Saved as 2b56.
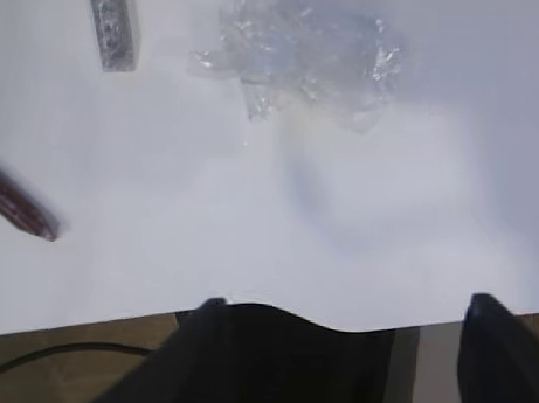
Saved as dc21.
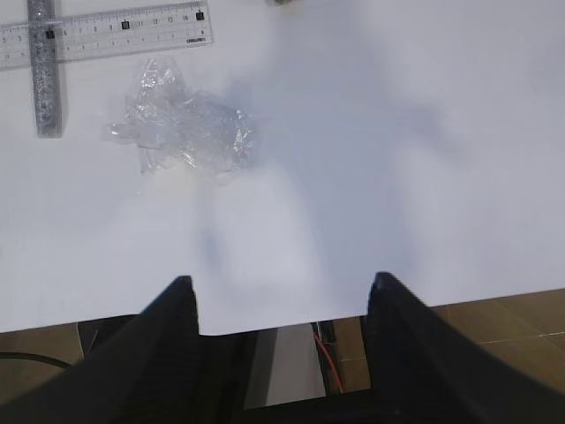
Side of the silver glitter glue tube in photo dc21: left.
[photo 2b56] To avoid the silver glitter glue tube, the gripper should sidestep right.
